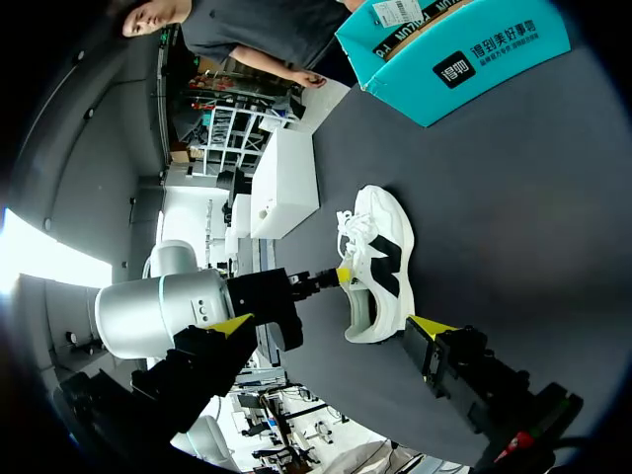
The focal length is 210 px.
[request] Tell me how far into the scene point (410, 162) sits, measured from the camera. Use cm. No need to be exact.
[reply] Close to 35 cm.
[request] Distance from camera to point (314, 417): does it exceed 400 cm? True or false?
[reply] false
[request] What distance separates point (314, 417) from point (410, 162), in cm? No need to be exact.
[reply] They're about 344 cm apart.
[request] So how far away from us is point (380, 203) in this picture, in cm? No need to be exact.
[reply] It's about 35 cm away.
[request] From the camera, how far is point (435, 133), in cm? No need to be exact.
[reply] It's 30 cm away.
